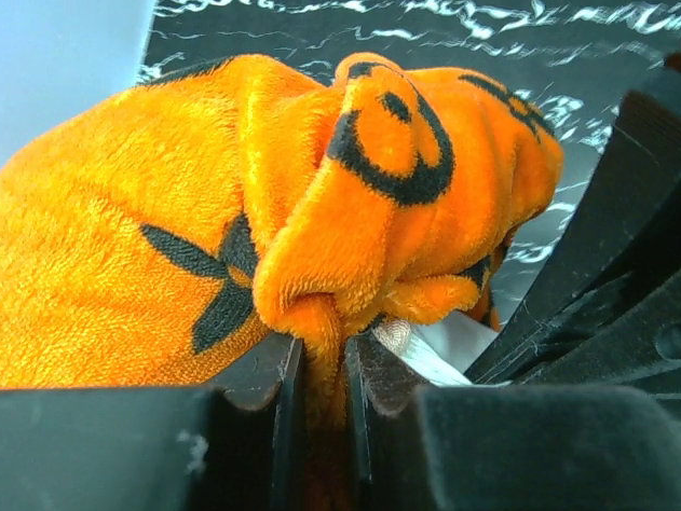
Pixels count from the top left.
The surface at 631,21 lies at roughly 18 inches from the camera.
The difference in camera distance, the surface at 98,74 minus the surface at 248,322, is 17 inches.
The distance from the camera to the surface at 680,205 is 4 inches.
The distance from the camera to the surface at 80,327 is 4 inches.
